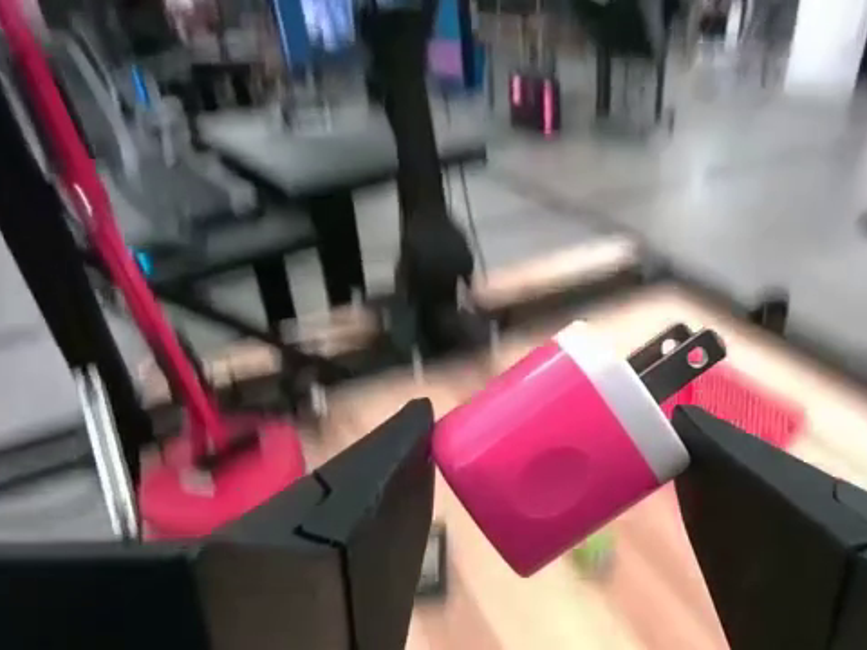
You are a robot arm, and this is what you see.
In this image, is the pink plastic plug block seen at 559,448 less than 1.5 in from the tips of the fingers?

yes

